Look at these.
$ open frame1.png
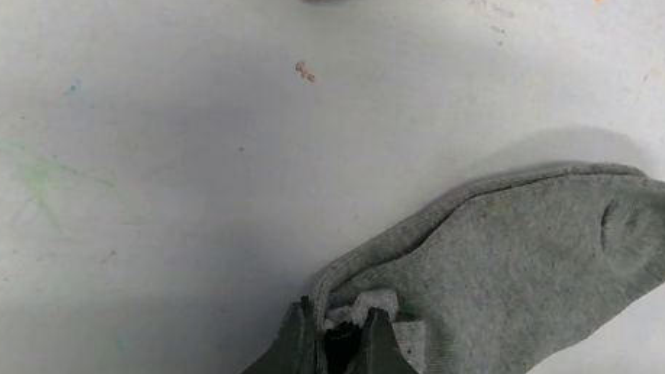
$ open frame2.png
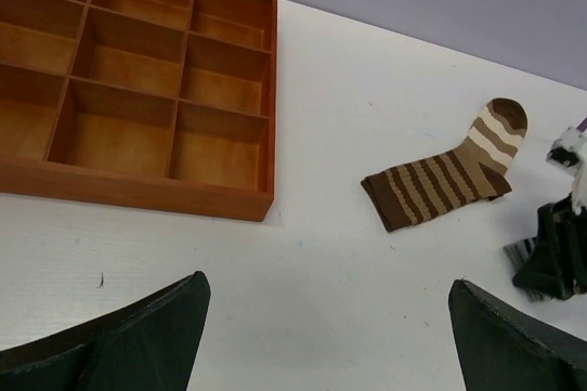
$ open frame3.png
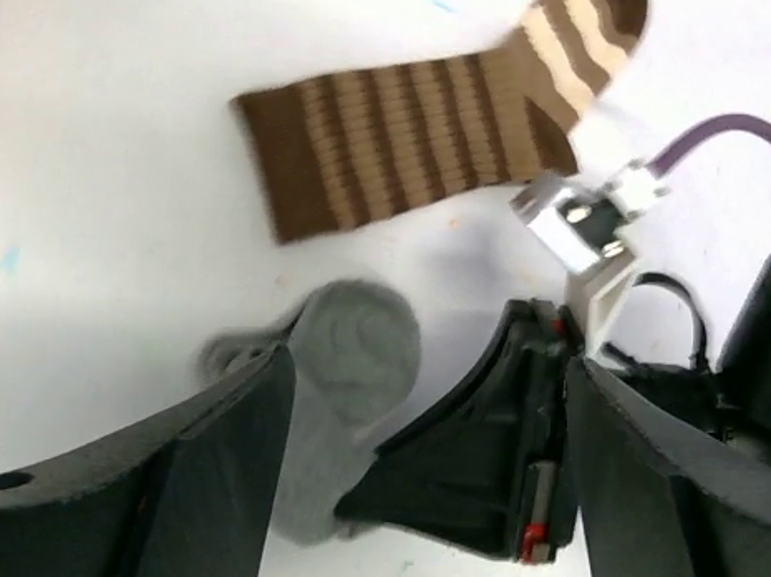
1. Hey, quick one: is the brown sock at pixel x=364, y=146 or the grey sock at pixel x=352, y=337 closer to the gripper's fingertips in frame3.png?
grey sock
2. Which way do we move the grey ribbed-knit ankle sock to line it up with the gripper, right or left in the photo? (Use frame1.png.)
left
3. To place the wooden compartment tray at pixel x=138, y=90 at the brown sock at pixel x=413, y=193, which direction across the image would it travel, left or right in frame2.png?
right
